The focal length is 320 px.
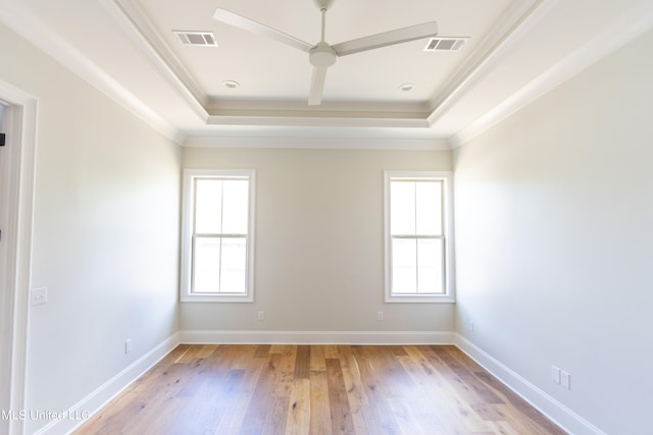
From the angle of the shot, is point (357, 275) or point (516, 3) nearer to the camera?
point (516, 3)

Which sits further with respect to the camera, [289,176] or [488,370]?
[289,176]

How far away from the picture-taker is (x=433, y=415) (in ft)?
8.43

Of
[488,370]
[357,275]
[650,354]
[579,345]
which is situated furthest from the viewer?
[357,275]

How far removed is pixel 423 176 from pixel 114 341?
3.89 meters

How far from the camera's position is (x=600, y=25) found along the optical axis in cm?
193

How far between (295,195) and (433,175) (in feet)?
6.16

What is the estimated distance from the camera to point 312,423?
2.43m

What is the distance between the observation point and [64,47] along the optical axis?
7.06 feet

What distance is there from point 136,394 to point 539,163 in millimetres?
4040

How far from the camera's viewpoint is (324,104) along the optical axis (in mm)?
3779

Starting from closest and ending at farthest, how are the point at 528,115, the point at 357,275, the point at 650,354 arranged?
the point at 650,354 < the point at 528,115 < the point at 357,275

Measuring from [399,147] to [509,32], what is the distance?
215 centimetres

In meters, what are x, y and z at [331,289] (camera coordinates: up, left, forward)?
(-0.95, -0.06, 4.22)

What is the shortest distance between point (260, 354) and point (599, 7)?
416 cm

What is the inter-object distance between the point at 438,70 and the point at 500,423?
3038 mm

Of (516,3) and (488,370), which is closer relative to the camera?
(516,3)

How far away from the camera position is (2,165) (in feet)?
6.24

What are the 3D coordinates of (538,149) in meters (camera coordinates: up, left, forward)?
(0.58, -1.79, 2.71)

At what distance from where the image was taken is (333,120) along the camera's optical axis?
3756 millimetres

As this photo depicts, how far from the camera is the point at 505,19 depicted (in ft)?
7.28

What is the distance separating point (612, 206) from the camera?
2035 millimetres

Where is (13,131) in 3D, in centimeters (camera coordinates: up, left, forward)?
(51, 187, 192)
